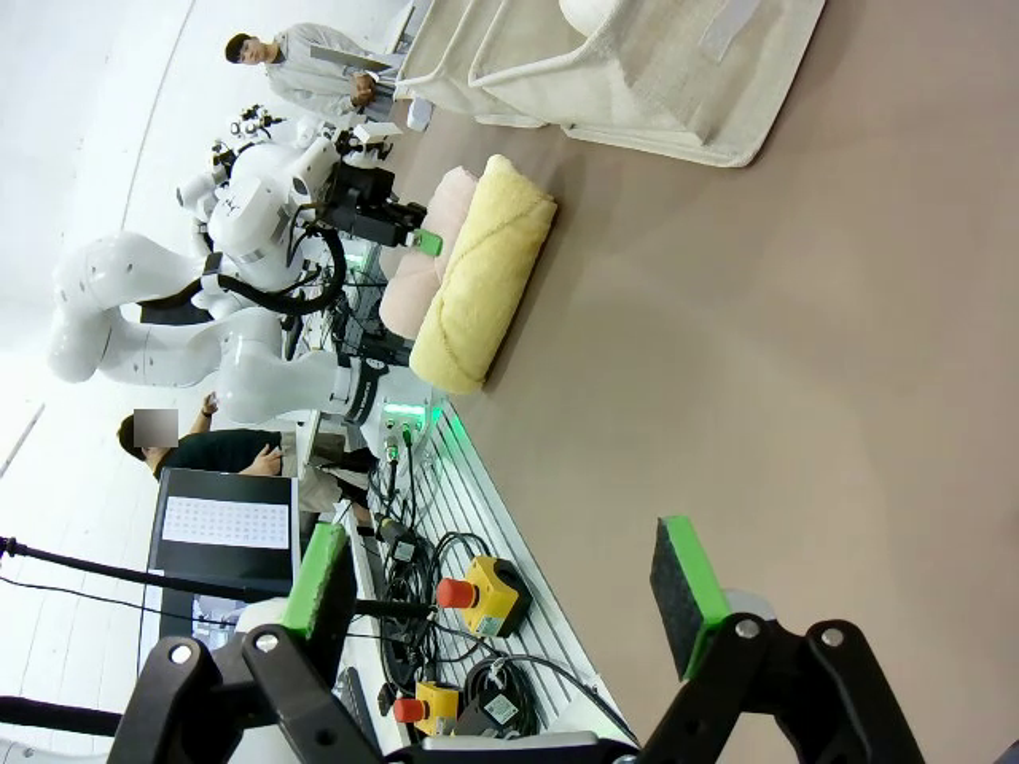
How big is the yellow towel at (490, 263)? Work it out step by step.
Physical size ≈ 21.8 cm
Edge pixels: (440, 389), (525, 177)
Size in the image = √((525 - 440)² + (389 - 177)²) = 228 px
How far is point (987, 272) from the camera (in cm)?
18.3
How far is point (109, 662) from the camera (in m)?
2.050
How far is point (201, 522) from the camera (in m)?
1.208
